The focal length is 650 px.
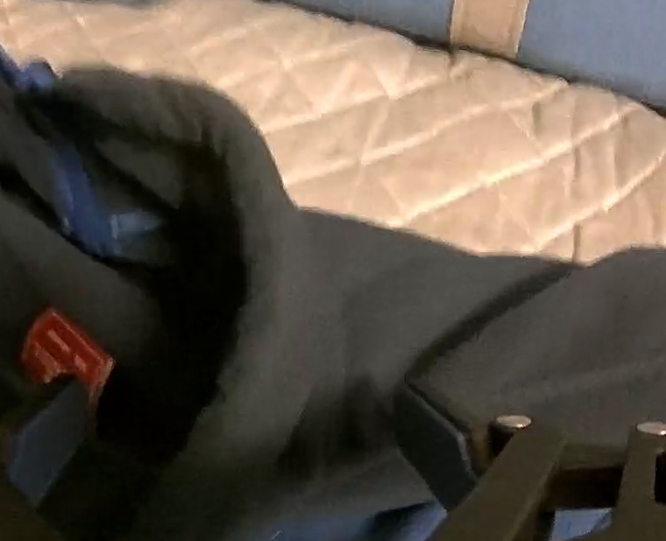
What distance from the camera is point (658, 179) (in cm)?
30.5

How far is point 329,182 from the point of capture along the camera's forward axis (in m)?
0.313

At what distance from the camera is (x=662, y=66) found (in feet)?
1.104

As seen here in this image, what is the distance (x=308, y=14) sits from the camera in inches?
15.59

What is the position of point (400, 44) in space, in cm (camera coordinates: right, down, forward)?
(4.4, -13.7, 38.3)

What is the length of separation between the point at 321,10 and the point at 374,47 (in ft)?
0.163

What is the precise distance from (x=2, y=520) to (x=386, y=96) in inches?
12.80

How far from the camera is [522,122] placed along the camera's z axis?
0.344m

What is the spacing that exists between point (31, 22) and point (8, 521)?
43.1 centimetres

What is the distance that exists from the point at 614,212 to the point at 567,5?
125 mm

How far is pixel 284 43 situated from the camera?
0.374 meters

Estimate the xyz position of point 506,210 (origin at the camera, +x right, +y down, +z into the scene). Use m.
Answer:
(0.083, -0.028, 0.305)

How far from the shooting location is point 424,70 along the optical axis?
0.371 metres

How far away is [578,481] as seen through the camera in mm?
84

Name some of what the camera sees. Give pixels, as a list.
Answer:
- red label (66, 349)

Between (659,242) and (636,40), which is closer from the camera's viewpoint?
(659,242)
